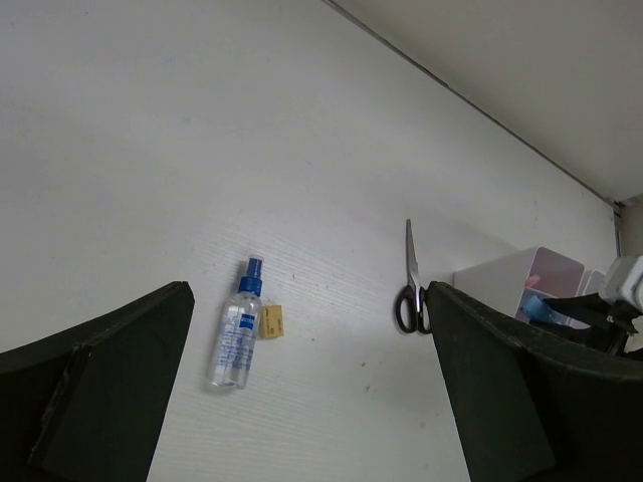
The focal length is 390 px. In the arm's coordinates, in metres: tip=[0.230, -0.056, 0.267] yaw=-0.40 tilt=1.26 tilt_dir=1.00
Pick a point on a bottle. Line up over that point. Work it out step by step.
Bottle: pixel (236, 326)
Spot straight below the gripper: (190, 343)
Gap right in the image ≈ 0.035 m
Gap up in the image ≈ 0.014 m
Image right, in the arm's axes = (cos(yaw), sin(yaw)) = (cos(-0.40), sin(-0.40)) = (0.921, -0.389)
Image up, in the arm's axes = (-sin(yaw), cos(yaw)) = (0.389, 0.921)
Move = gap right × image right + gap up × image up = 0.035 × (0.921, -0.389) + 0.014 × (0.389, 0.921) = (0.038, -0.001) m
Target = tip + move = (0.230, -0.056) + (0.038, -0.001) = (0.268, -0.057) m
Length of the move = √(0.038² + (-0.001)²) = 0.038 m
Lined up already (within 0.02 m)? 0.038 ≥ 0.02, so no
